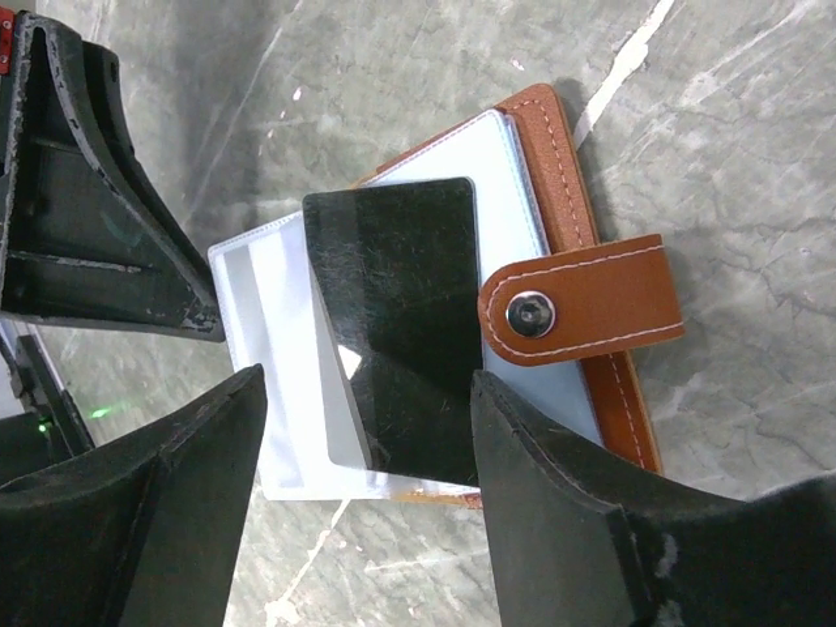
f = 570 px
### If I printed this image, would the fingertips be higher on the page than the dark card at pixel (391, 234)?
Nope.

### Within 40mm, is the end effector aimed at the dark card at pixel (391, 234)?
Yep.

